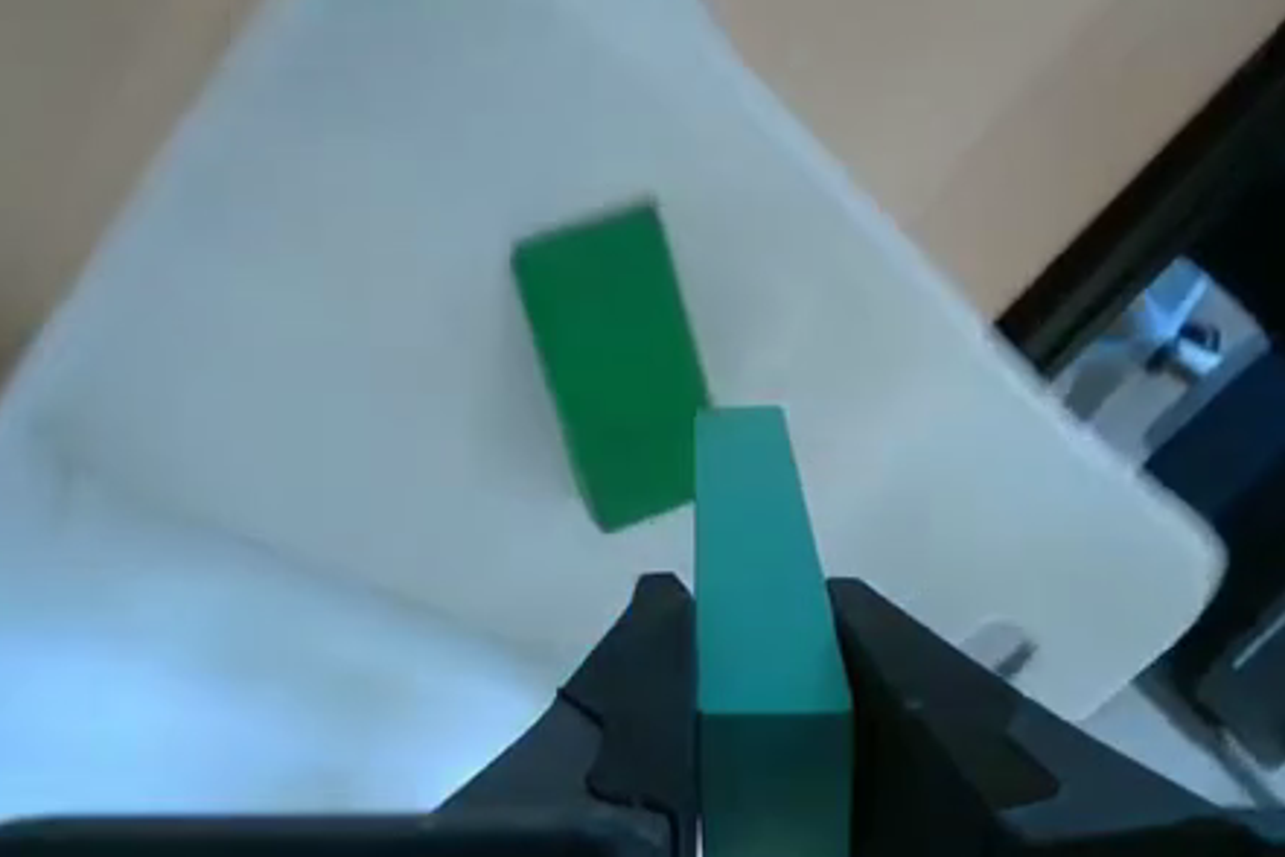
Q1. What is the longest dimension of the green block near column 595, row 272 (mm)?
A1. Measured end to end, the green block near column 595, row 272 is approximately 59 mm.

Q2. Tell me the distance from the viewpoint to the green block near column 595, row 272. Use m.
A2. From the viewpoint of this photo, the green block near column 595, row 272 is 0.180 m away.

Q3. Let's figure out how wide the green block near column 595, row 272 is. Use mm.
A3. The green block near column 595, row 272 measures 29 mm across.

